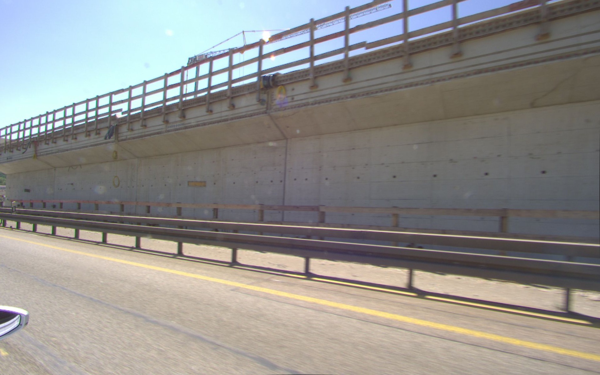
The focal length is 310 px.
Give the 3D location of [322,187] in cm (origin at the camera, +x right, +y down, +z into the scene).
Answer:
(74, -18, 1019)

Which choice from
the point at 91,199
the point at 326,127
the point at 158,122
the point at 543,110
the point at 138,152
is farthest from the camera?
the point at 91,199

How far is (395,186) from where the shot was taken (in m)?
8.91

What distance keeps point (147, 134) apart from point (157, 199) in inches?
125

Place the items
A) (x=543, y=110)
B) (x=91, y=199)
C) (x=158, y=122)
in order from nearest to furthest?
(x=543, y=110) < (x=158, y=122) < (x=91, y=199)

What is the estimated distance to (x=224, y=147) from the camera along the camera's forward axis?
12726 mm

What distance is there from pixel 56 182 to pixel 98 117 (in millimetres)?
9287

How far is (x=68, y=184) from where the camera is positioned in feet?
67.5

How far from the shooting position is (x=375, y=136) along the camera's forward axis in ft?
30.4

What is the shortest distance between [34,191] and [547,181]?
31077 millimetres

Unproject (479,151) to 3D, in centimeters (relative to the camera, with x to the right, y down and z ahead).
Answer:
(455, -103, 781)

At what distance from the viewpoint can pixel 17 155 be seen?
22.7 meters

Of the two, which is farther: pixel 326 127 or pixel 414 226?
pixel 326 127

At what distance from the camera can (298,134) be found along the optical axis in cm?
1059

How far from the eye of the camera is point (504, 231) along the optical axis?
6172mm

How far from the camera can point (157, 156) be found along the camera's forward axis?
15.3m

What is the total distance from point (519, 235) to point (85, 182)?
73.3 ft

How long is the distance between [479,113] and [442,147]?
1.14 m

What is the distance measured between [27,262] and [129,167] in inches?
413

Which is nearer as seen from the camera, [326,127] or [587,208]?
[587,208]

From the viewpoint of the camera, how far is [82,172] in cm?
1952

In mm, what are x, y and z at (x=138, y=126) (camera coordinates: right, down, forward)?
(-7490, -2986, 14184)

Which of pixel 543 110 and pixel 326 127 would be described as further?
pixel 326 127
